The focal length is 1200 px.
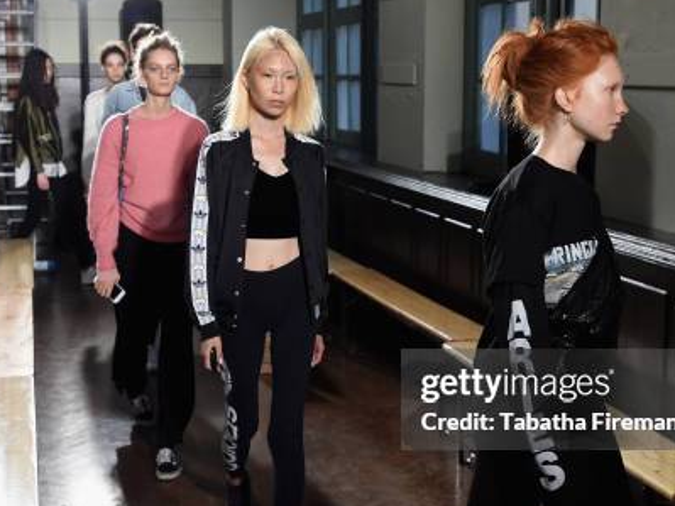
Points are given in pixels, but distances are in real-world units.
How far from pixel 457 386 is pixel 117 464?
1541 mm

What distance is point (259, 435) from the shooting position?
16.3 ft

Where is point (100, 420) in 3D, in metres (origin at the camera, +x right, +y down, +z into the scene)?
(-1.02, 0.72, 5.15)

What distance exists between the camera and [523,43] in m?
2.37

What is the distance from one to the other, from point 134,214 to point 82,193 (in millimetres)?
4971

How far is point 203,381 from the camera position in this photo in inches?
229

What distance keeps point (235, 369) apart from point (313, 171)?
592 millimetres

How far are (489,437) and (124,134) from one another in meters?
2.37

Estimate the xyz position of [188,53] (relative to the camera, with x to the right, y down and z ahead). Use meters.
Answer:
(-1.30, -1.74, 10.49)

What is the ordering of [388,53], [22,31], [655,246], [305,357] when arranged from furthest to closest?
1. [22,31]
2. [388,53]
3. [655,246]
4. [305,357]

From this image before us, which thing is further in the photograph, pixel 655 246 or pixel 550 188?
pixel 655 246

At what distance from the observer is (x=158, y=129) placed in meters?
4.33

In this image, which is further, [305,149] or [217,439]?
[217,439]

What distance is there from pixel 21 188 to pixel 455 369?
4.43 meters

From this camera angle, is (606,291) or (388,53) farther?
(388,53)

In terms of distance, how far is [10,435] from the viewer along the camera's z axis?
343 cm

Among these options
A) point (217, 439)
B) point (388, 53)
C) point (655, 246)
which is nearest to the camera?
point (655, 246)

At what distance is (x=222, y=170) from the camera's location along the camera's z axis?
10.6 ft

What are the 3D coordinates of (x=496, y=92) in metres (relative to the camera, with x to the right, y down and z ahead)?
(0.32, -0.32, 2.44)

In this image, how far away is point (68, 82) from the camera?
10203 mm

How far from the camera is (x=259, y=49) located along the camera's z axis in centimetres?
321

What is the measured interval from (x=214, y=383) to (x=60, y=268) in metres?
3.73

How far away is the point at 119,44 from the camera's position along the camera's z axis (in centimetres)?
736
